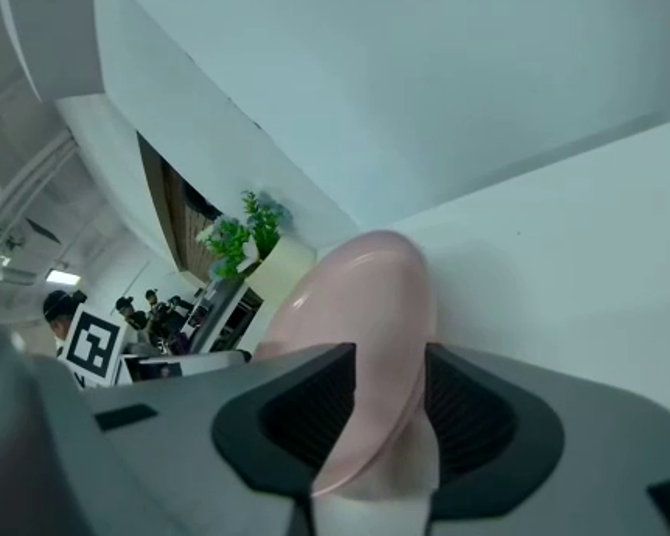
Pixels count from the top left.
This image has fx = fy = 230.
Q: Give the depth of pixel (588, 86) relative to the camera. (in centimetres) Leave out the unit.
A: 8.9
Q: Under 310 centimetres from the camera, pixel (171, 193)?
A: Yes
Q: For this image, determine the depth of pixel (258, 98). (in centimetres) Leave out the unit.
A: 24.5
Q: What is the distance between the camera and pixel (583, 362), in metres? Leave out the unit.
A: 0.072
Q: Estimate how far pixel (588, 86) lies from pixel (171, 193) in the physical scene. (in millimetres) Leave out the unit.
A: 1799
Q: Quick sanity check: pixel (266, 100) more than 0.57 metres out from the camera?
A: No
